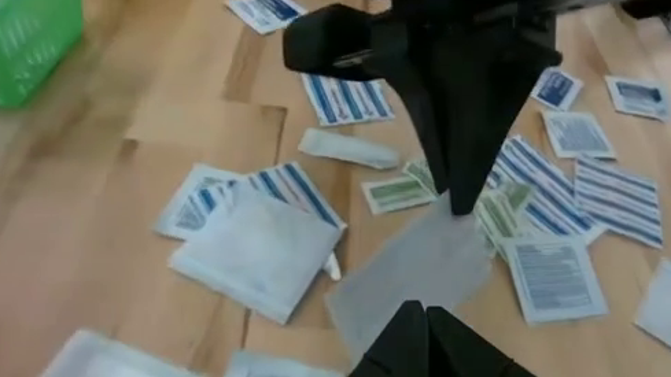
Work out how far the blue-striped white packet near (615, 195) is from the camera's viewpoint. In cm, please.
28.9 centimeters.
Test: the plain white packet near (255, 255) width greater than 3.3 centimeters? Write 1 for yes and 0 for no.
1
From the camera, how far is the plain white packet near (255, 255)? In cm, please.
21.8 centimeters.
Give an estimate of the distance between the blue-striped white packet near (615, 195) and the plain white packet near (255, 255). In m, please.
0.228 meters.
